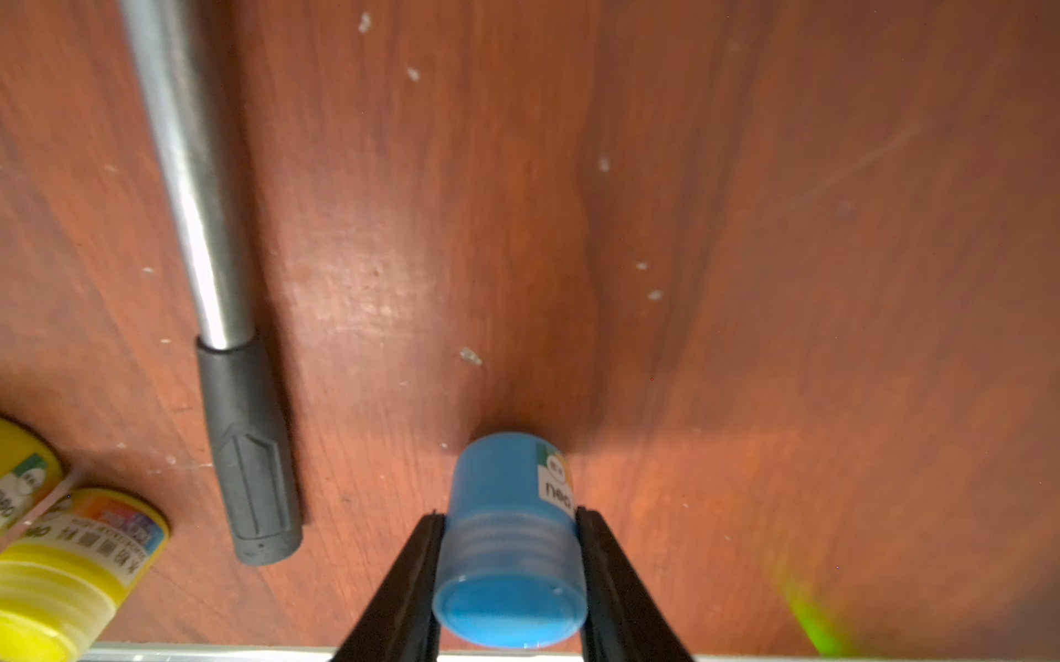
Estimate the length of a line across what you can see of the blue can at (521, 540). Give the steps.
Actual span ≈ 2.9 cm
Edge pixels: (442, 540), (578, 540)
Apparent span = 578 - 442 = 136 px
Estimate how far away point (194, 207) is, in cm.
6.5
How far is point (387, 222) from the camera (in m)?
0.075
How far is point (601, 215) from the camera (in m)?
0.075
